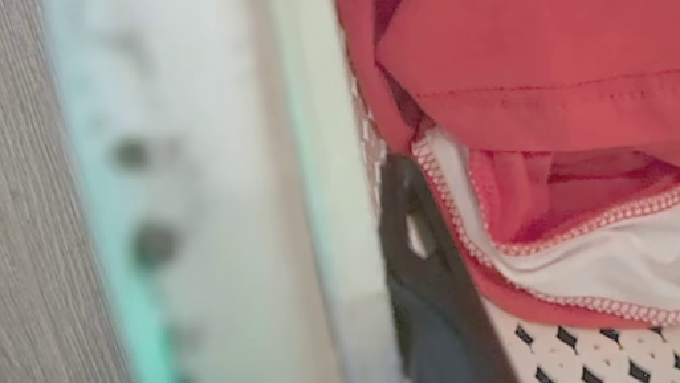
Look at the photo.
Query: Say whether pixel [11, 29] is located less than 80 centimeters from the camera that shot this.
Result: Yes.
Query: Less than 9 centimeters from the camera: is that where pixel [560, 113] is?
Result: No.
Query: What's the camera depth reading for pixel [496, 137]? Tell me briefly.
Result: Maybe 14.9 centimeters.
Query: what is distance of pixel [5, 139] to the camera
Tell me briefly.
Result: Depth: 38.5 centimeters.
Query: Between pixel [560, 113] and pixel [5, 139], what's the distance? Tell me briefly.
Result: Best guess: 34.2 centimeters.
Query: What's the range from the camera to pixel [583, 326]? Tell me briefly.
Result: I'd estimate 17.6 centimeters.
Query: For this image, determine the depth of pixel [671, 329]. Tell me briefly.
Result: Pixel [671, 329] sits about 17.4 centimeters away.
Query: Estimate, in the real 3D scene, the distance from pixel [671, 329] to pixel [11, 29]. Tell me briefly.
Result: That's roughly 36.0 centimeters.
